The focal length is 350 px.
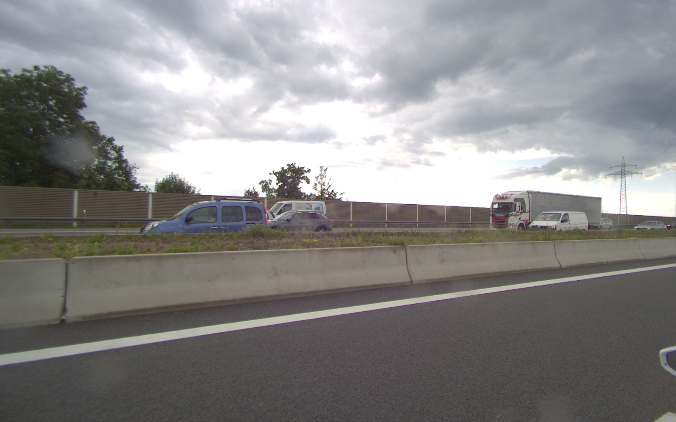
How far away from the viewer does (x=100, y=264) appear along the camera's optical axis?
4.89 meters

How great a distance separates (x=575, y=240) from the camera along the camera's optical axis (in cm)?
1156

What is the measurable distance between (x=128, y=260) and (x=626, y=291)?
9.21 meters

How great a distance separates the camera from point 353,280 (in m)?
6.89

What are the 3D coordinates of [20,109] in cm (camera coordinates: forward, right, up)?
(2709, -2503, 782)

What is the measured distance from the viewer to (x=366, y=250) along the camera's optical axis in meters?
7.21

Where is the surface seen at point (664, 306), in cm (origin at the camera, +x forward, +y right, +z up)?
(590, 551, -152)

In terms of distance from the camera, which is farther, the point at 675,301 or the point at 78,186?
the point at 78,186

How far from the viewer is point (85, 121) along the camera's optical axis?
34.4 m

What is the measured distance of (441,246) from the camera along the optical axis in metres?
8.35

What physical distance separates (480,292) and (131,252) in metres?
6.23

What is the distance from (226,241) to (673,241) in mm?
19627

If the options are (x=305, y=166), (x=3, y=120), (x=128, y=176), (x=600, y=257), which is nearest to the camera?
(x=600, y=257)

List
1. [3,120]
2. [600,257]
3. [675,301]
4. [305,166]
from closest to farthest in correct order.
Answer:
[675,301], [600,257], [3,120], [305,166]

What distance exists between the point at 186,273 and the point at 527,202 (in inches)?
1355

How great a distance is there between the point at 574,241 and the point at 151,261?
12.3m

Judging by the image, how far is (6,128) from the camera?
2603 cm

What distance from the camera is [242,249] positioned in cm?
599

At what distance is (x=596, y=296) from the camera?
642 centimetres

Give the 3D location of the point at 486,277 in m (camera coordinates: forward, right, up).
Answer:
(8.03, 3.37, -1.44)

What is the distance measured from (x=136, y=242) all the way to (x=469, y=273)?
298 inches

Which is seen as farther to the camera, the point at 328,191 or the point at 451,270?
the point at 328,191

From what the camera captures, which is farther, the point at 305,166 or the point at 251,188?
the point at 251,188
